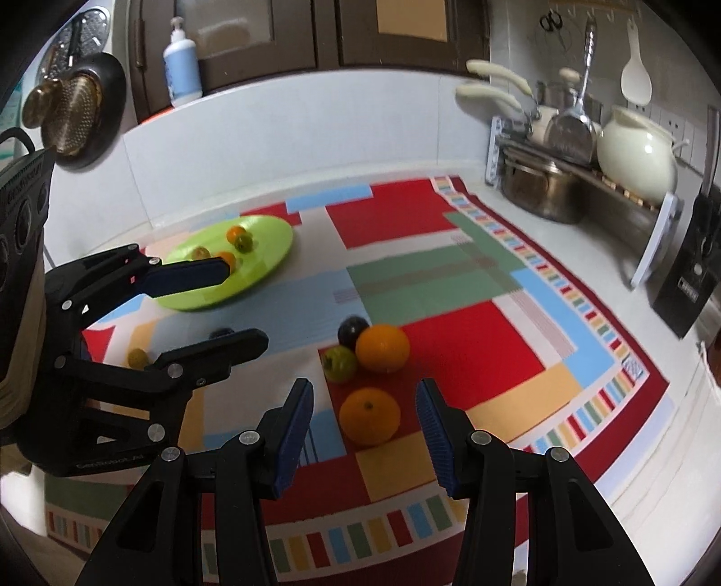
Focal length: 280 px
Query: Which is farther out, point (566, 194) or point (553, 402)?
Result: point (566, 194)
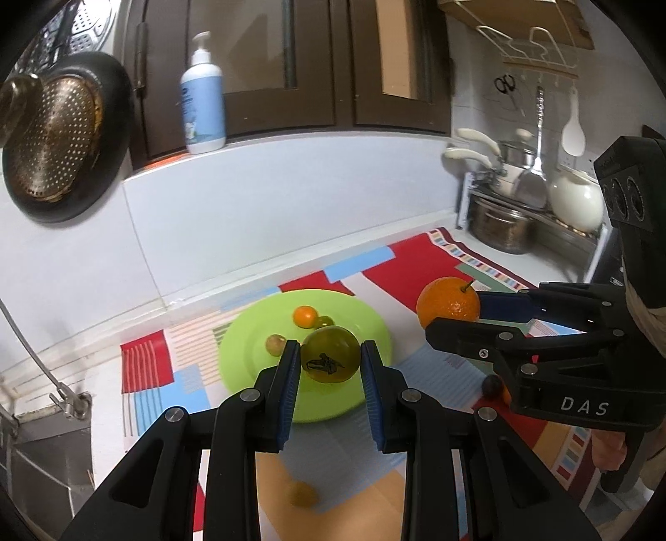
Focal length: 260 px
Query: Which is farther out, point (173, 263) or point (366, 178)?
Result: point (366, 178)
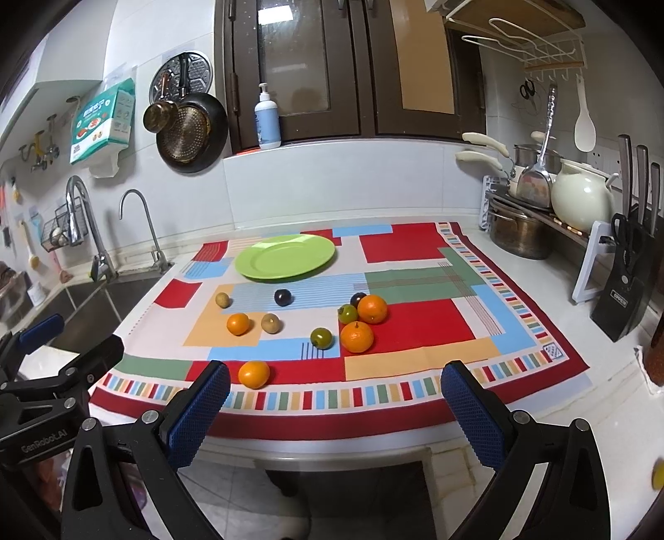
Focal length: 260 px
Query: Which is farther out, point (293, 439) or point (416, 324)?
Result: point (416, 324)
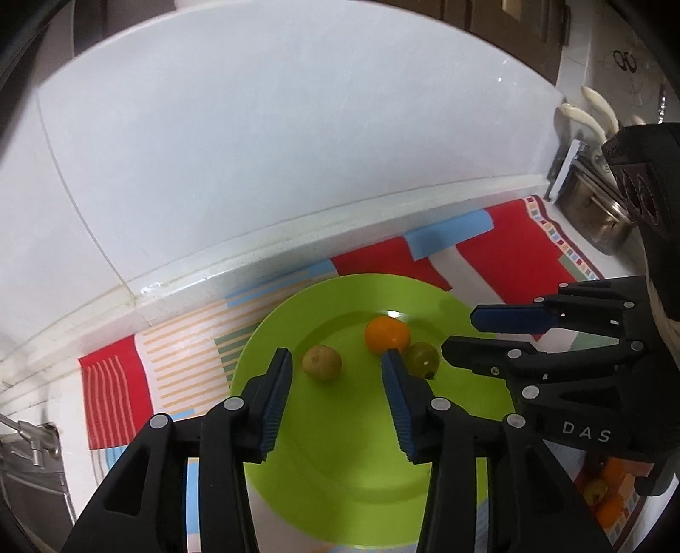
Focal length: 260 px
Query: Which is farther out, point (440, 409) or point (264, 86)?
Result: point (264, 86)
